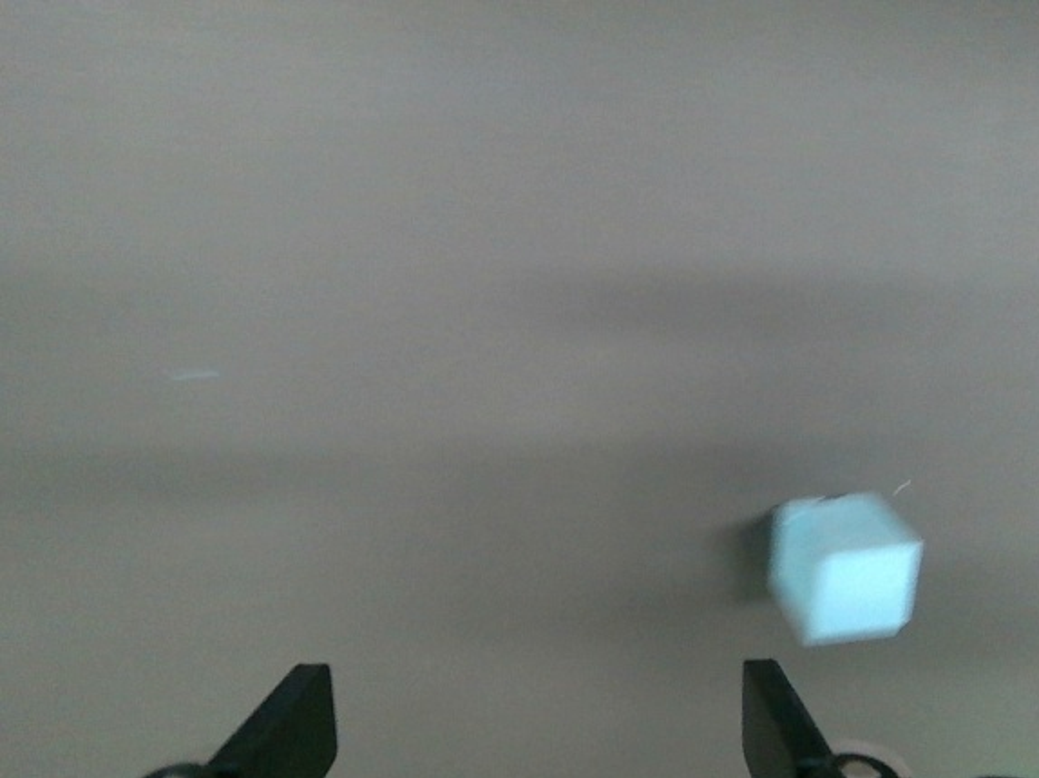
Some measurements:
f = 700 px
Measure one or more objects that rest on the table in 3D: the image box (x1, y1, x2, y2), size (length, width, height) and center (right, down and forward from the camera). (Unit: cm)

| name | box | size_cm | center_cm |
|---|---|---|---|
| light blue cube | [767, 492, 923, 646] | [6.5, 6.4, 6.5] | [19.0, 10.3, 39.9] |

